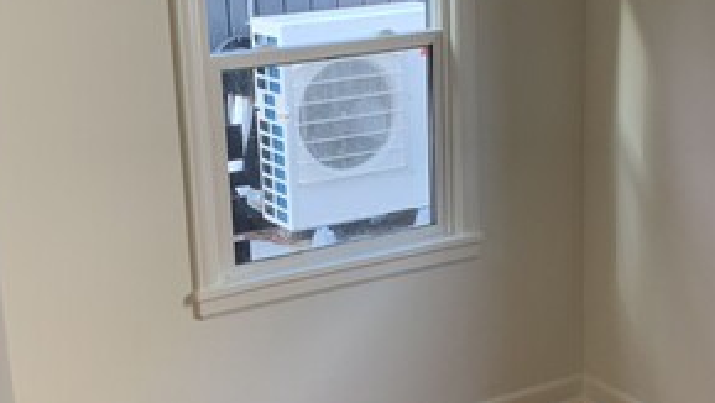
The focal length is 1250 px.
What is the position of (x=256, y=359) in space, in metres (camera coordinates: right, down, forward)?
(-0.30, 0.46, 3.66)

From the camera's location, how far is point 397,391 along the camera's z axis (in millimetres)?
3947

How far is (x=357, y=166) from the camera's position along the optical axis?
378 cm

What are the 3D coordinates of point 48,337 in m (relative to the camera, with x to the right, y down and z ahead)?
(-0.82, 0.36, 3.31)

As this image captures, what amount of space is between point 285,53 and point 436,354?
1122mm

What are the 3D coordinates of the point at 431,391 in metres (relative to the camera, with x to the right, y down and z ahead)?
(0.24, 0.61, 4.01)

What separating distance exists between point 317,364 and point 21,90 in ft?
4.06

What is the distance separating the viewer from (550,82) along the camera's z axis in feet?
13.0

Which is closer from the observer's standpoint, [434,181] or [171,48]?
[171,48]

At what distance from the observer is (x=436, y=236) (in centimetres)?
393

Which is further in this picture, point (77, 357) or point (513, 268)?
point (513, 268)

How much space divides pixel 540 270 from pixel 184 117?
140 centimetres

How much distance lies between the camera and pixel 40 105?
3.17m

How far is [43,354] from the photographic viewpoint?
10.9 ft

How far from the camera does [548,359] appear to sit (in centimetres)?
423

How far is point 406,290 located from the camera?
3889 millimetres

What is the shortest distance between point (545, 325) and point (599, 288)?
221 millimetres

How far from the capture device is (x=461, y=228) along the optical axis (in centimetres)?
394

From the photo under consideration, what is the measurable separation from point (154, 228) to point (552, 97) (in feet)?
4.51

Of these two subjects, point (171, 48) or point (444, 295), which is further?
point (444, 295)

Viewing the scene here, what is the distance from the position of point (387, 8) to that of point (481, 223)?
2.49 ft
